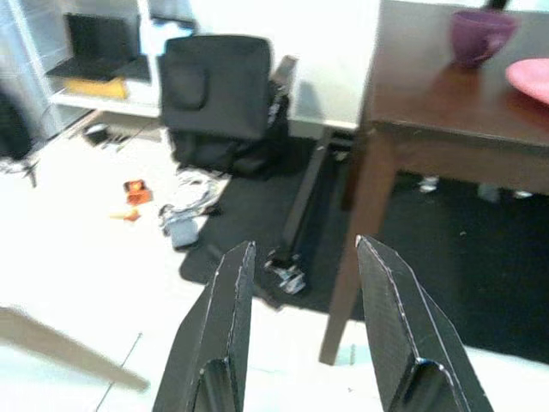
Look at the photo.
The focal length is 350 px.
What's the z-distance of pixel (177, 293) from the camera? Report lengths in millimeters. About 1004 mm.
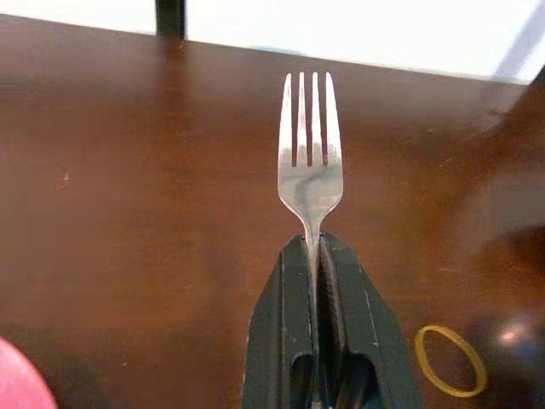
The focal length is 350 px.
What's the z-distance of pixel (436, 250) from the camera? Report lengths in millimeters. About 270 mm.
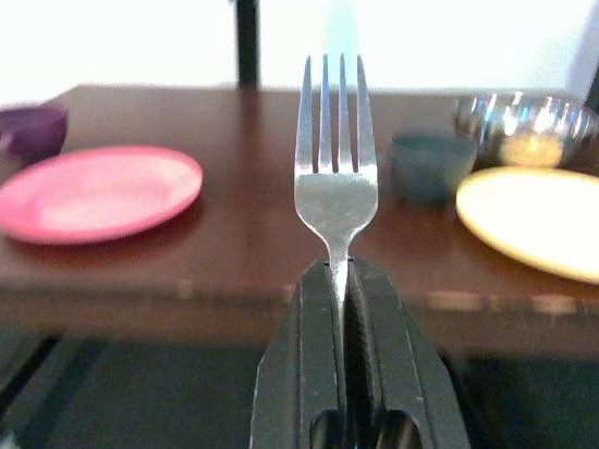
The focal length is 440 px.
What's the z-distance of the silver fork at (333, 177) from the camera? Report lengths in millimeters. About 120 mm.
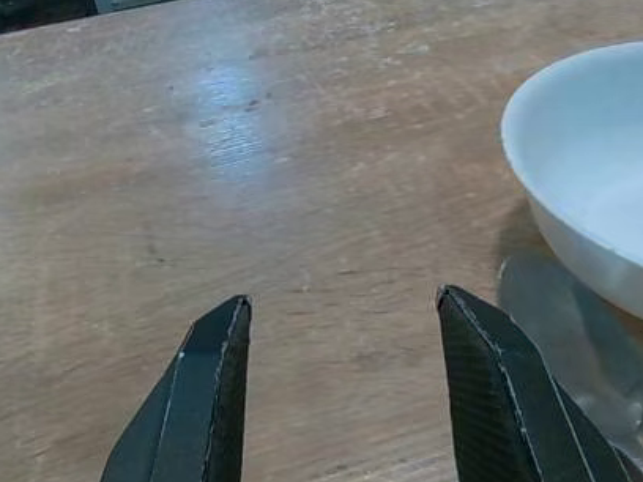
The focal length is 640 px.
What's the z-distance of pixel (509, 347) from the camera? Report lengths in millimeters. About 84 mm.
